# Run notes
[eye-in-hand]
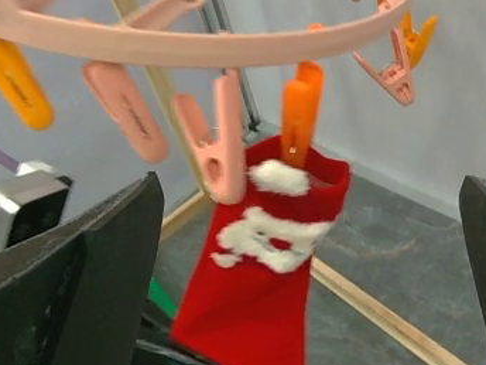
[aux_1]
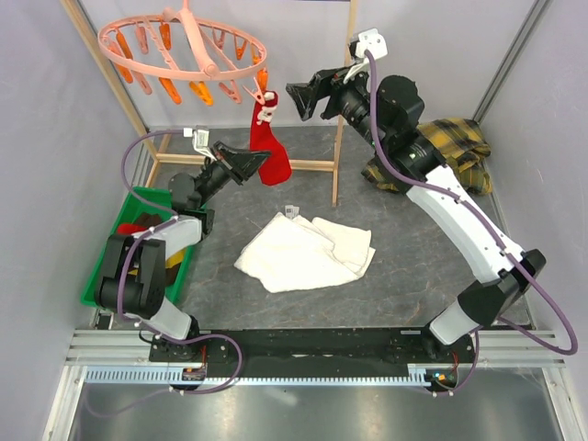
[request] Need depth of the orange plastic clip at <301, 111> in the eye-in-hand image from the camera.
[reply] 276 millimetres.
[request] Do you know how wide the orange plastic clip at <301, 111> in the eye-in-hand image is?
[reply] 18 millimetres.
